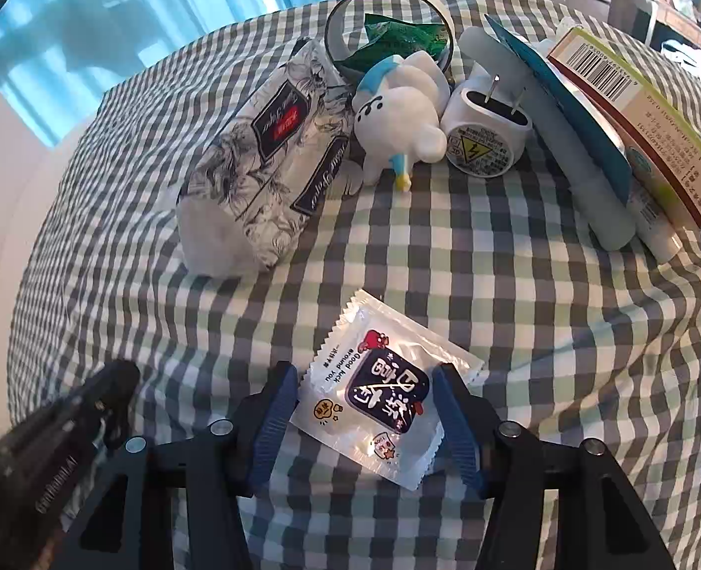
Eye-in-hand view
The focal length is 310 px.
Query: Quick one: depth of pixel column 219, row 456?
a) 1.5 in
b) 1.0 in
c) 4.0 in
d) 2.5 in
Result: d) 2.5 in
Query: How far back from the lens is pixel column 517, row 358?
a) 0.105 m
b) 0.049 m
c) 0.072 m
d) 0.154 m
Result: a) 0.105 m
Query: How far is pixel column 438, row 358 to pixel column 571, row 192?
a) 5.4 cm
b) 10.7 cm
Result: b) 10.7 cm
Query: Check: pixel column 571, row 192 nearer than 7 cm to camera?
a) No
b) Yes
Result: a) No
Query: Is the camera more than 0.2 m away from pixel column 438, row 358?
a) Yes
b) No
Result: b) No
